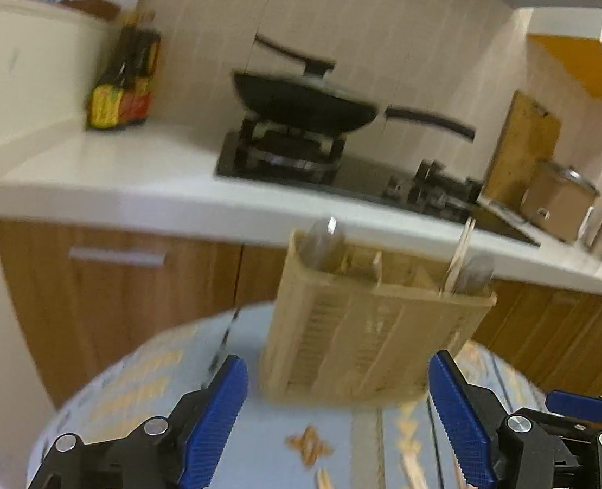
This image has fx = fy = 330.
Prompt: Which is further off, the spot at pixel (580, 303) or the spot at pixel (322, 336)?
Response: the spot at pixel (580, 303)

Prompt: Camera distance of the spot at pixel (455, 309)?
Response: ~25.3 centimetres

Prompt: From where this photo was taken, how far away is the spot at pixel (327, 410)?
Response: ~29.0 centimetres

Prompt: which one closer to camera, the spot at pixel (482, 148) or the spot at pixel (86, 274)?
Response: the spot at pixel (86, 274)

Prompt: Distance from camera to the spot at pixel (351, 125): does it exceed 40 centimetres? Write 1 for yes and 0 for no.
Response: 1

